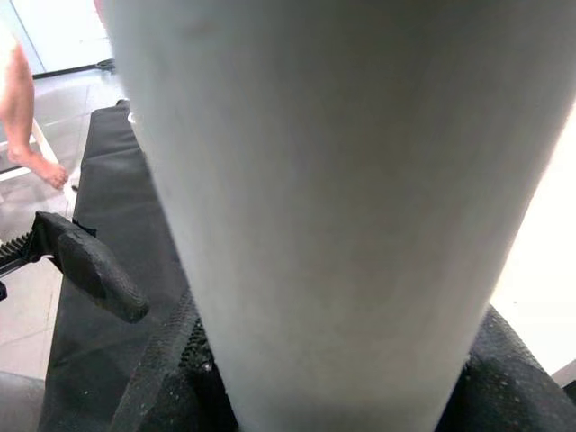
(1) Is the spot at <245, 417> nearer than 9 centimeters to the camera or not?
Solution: yes
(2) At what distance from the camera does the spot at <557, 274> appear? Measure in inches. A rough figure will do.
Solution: 8 inches
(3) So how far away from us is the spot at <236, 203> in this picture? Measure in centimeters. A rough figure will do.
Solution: 4 centimeters
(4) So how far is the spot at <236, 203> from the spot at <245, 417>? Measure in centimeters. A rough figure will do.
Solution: 4 centimeters
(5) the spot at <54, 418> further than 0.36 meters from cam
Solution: no
